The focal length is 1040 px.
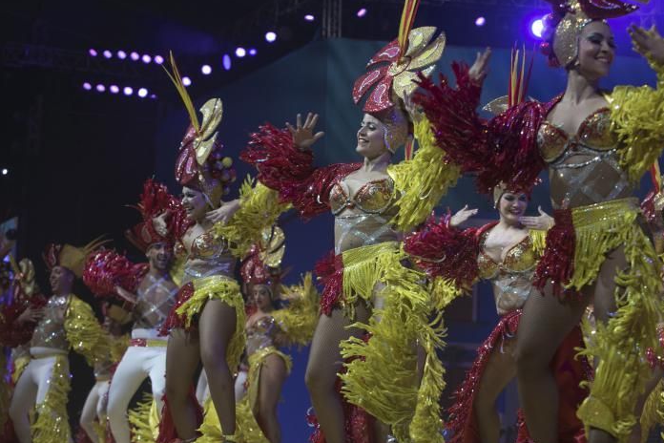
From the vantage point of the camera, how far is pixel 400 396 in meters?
4.40

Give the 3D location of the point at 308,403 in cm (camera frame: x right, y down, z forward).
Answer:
(-23, 179, 1028)

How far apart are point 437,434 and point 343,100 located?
5314mm

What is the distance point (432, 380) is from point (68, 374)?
3.11 metres

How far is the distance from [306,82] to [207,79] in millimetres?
1363

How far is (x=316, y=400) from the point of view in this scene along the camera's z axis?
15.2 ft

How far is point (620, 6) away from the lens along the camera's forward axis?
11.9 feet

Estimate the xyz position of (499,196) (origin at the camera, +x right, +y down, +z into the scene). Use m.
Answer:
(0.82, -0.12, 5.12)

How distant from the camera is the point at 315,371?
463cm

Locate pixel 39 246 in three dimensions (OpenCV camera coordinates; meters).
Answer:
(-3.19, 0.28, 11.41)

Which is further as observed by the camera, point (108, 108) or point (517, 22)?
point (108, 108)

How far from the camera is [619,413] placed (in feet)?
10.4

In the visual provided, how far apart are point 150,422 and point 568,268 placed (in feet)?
13.7

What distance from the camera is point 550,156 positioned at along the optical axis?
353 cm

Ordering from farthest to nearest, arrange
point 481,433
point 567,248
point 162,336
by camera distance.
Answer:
point 162,336 → point 481,433 → point 567,248

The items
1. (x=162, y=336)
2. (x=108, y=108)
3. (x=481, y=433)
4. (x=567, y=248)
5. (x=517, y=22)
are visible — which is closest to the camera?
(x=567, y=248)

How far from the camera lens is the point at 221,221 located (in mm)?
5686

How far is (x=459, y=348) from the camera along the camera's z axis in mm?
10482

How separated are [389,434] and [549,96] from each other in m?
5.71

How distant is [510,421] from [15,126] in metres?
6.39

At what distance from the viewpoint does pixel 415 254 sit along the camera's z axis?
4.89 meters

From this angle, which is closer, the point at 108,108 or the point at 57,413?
the point at 57,413

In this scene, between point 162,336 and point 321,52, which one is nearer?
point 162,336
